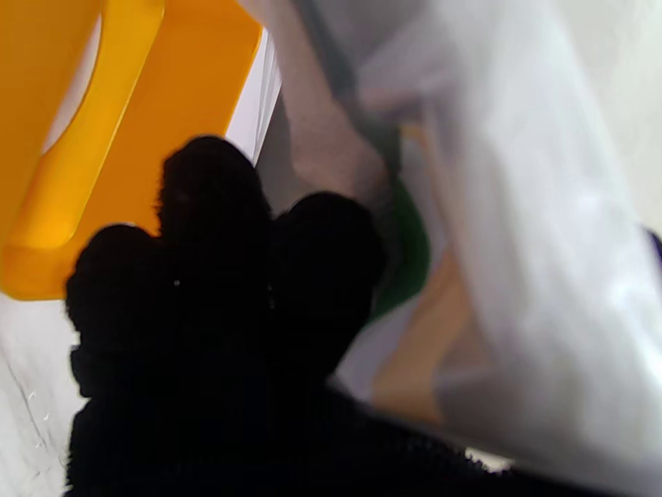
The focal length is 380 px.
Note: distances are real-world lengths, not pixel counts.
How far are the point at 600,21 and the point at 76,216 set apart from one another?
597 mm

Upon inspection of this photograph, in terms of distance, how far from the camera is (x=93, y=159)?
19.5cm

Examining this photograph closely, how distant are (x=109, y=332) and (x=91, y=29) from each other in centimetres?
8.1

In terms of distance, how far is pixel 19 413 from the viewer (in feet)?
0.666

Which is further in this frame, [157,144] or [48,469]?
[48,469]

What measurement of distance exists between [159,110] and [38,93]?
0.122m

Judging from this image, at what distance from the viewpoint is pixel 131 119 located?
0.681ft

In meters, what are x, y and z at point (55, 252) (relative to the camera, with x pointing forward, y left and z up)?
(0.185, 0.142, -0.002)

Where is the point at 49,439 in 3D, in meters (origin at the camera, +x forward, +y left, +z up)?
(0.243, 0.192, -0.130)

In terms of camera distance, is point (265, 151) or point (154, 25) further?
point (265, 151)

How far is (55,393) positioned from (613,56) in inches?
25.88

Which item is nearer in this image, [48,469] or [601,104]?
[48,469]

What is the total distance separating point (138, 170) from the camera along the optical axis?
0.670 ft

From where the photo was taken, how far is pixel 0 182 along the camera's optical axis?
0.093 m

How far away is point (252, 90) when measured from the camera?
0.408m

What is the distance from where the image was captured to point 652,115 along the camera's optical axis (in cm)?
47.0

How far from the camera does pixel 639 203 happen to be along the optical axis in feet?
1.557

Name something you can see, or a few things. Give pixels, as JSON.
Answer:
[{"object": "wrapper", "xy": [531, 228]}]
